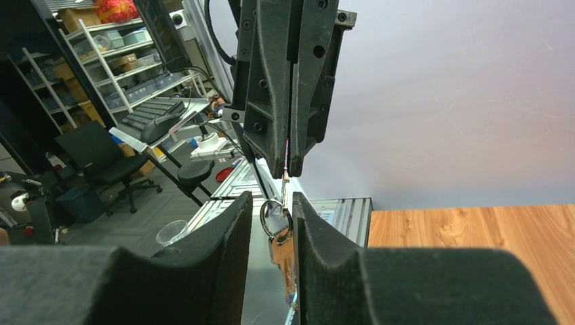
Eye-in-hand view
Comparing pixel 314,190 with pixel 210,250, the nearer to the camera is pixel 210,250.
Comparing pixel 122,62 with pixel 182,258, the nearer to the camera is pixel 182,258.
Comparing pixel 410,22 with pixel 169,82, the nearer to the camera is pixel 410,22.
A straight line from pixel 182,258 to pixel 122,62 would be 463.3 cm long.
